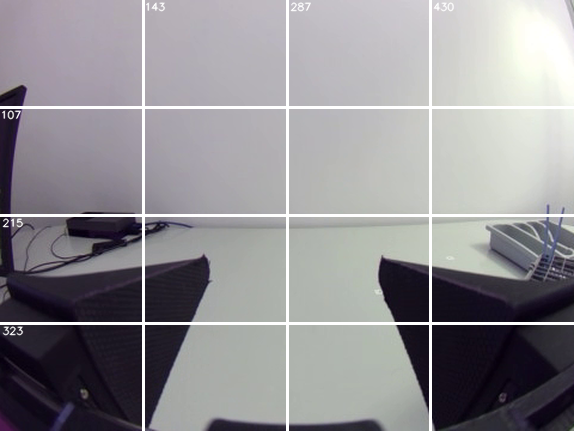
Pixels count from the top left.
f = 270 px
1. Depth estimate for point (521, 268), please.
16.7 inches.
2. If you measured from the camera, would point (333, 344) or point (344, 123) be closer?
Point (333, 344).
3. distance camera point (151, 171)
30.6 inches.
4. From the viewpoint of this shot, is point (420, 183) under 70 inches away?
Yep.
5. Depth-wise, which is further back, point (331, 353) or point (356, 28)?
Point (356, 28).
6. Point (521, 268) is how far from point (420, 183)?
16.7 inches.
